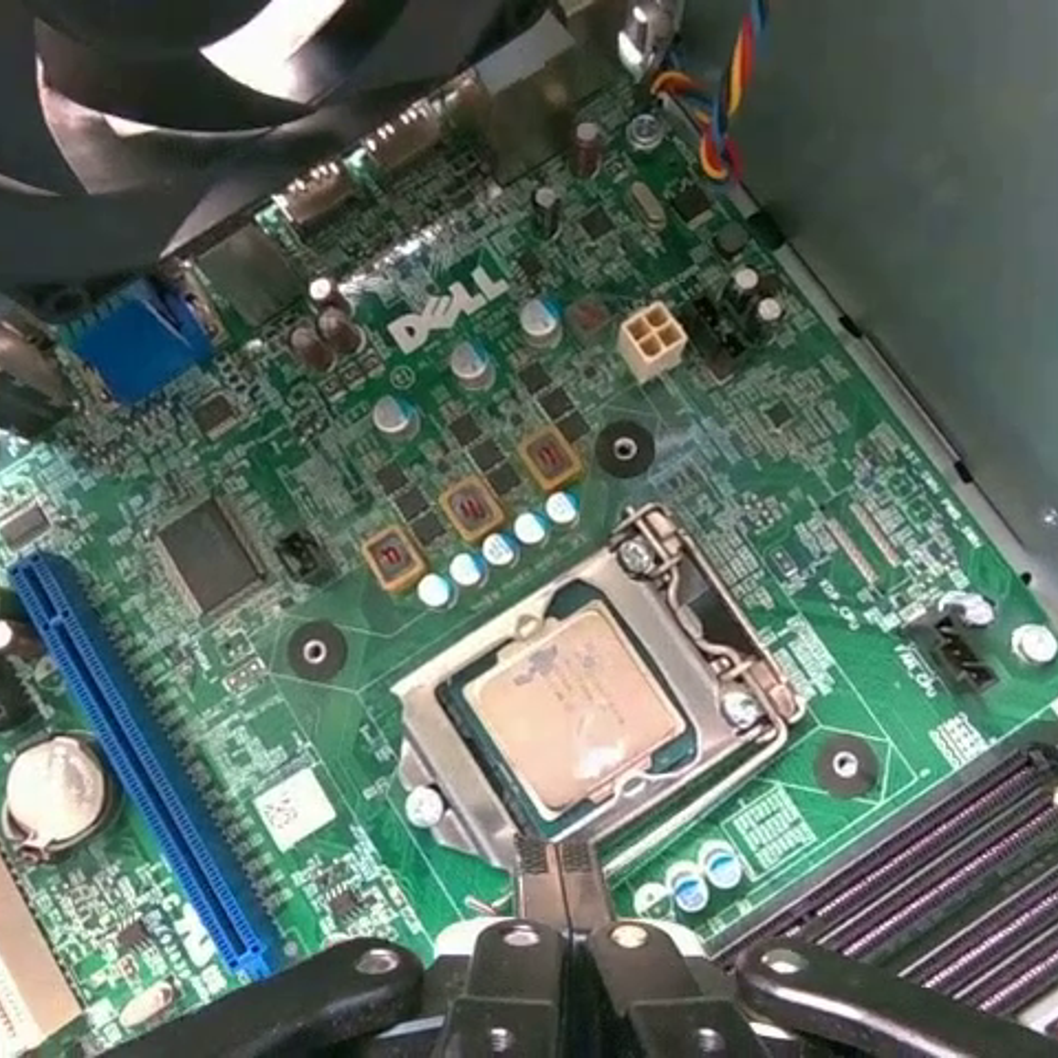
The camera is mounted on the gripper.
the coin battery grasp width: 23 mm.
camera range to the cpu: 165 mm.
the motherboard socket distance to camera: 173 mm.
